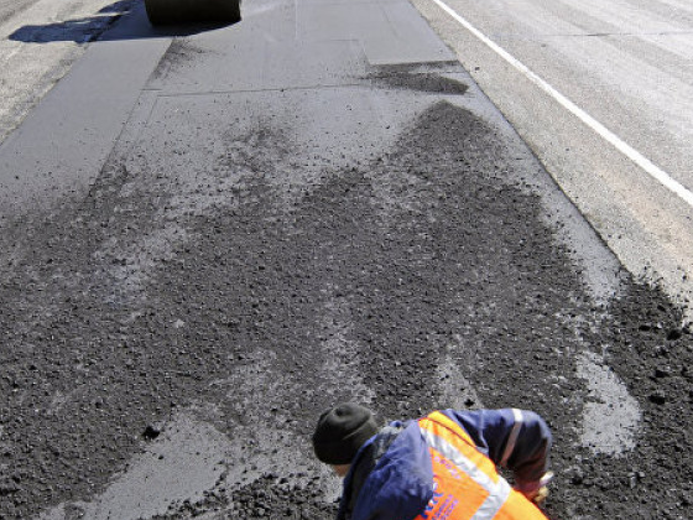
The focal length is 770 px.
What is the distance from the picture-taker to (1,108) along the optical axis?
10272 millimetres

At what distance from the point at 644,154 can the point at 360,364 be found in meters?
4.75

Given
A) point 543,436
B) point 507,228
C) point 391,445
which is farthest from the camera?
point 507,228

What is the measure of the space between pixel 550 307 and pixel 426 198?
2064 millimetres

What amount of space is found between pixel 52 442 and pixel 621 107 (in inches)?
309

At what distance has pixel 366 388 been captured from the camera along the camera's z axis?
478 cm

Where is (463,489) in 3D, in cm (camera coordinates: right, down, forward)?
(36, 71, 237)

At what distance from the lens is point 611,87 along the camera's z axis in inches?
408

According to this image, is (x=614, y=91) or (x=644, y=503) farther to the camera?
(x=614, y=91)

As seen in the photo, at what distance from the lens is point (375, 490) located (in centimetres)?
232

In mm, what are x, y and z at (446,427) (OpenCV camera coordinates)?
(329, 558, 2539)

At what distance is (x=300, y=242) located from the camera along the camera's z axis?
658 centimetres

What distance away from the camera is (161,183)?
7789 millimetres

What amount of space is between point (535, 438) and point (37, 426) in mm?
3051

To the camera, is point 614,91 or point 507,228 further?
point 614,91

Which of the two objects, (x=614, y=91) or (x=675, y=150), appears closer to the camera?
(x=675, y=150)

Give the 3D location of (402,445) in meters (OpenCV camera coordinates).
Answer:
(0.17, 0.58, 2.37)

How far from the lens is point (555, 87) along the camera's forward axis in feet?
34.2

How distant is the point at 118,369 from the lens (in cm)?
499

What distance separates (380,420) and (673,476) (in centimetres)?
159

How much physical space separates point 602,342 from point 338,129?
4.79 m

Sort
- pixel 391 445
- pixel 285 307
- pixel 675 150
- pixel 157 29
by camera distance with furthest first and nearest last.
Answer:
1. pixel 157 29
2. pixel 675 150
3. pixel 285 307
4. pixel 391 445

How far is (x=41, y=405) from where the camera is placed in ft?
15.3
